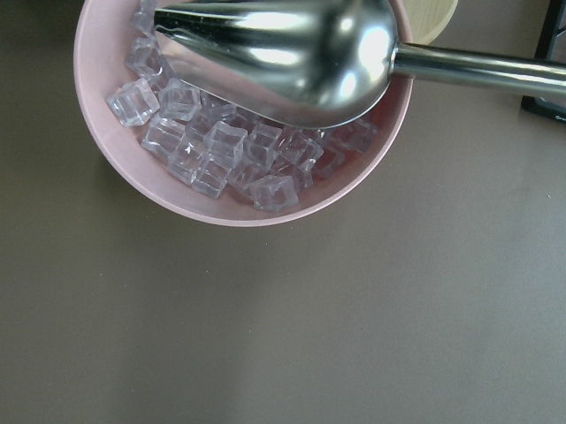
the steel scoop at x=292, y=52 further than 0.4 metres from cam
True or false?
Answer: False
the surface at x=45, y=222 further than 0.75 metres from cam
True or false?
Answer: False
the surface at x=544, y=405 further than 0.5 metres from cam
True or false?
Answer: False
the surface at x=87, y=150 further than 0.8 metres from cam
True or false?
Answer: False
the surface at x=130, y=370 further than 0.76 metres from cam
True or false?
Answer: False
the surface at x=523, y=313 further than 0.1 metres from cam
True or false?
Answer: True
